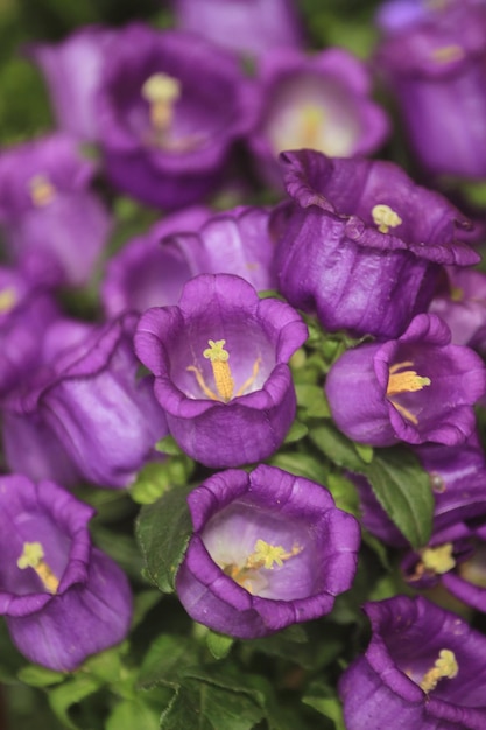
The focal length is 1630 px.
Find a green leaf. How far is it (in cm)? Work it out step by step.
Pixel: (164, 537)
Endpoints: (159, 588), (171, 490)
Apparent size = sqrt((171 - 159)^2 + (588 - 490)^2) = 99 px
Physical size: about 2.6 cm
Depth = focal length * physical size / apparent size = 1630 * 2.6 / 99 = 42.8 cm
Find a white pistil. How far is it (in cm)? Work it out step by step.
Pixel: (37, 564)
Endpoints: (23, 544), (56, 591)
Apparent size = sqrt((56 - 23)^2 + (591 - 544)^2) = 57 px
Physical size: about 1.6 cm
Depth = focal length * physical size / apparent size = 1630 * 1.6 / 57 = 45.8 cm
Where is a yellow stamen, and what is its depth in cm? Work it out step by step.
Pixel: (260, 562)
Endpoints: (230, 576), (297, 545)
Apparent size = sqrt((297 - 230)^2 + (576 - 545)^2) = 74 px
Physical size: about 2.0 cm
Depth = focal length * physical size / apparent size = 1630 * 2.0 / 74 = 44.1 cm
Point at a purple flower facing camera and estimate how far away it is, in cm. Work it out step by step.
Pixel: (361, 241)
Endpoints: (287, 190), (434, 286)
Apparent size = sqrt((434 - 287)^2 + (286 - 190)^2) = 176 px
Physical size: about 4.7 cm
Depth = focal length * physical size / apparent size = 1630 * 4.7 / 176 = 43.5 cm
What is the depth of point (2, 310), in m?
0.521
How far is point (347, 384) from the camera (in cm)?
42.8
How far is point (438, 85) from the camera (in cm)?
55.3
